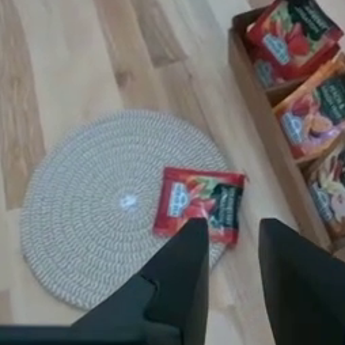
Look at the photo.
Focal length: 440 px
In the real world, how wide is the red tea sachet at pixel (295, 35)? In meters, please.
About 0.066 m
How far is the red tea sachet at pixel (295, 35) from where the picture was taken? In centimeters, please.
About 40.8 cm
